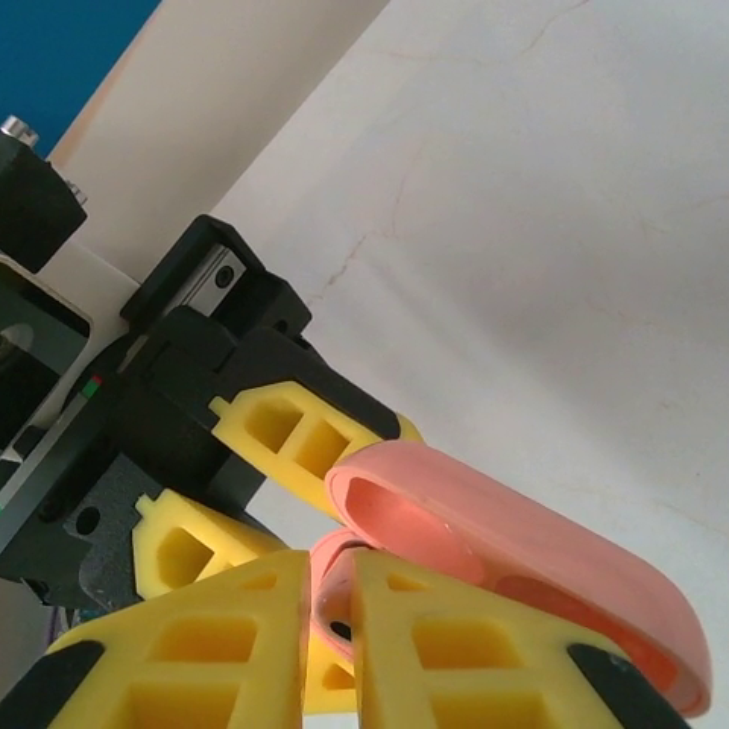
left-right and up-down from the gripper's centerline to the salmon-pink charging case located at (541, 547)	3 centimetres right and 1 centimetre up
